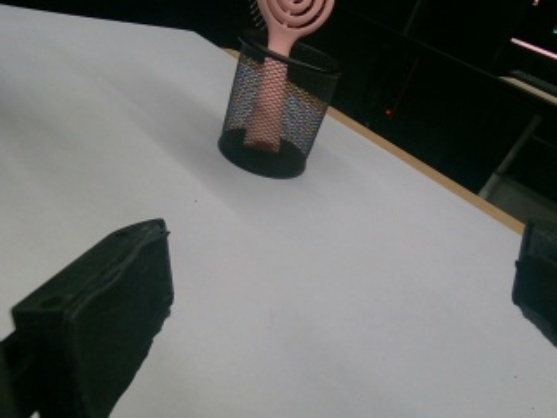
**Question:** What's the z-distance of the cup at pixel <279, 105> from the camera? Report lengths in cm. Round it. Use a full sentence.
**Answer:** The camera's distance to the cup at pixel <279, 105> comes out to 29cm.

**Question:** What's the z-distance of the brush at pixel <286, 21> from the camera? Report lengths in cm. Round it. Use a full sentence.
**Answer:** The camera's distance to the brush at pixel <286, 21> comes out to 30cm.

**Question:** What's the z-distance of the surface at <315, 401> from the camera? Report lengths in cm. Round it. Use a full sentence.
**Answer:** The camera's distance to the surface at <315, 401> comes out to 17cm.

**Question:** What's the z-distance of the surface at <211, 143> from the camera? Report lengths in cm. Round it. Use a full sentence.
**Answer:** The camera's distance to the surface at <211, 143> comes out to 35cm.

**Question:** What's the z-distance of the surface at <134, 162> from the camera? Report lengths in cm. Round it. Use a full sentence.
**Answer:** The camera's distance to the surface at <134, 162> comes out to 29cm.

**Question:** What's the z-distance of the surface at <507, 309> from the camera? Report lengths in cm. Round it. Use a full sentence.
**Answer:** The camera's distance to the surface at <507, 309> comes out to 27cm.

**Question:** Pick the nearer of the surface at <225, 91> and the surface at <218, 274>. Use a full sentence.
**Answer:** Looking at the surface at <225, 91> and the surface at <218, 274>, the camera sits closer to the surface at <218, 274>.

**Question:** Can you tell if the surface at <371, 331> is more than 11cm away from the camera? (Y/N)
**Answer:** Y.

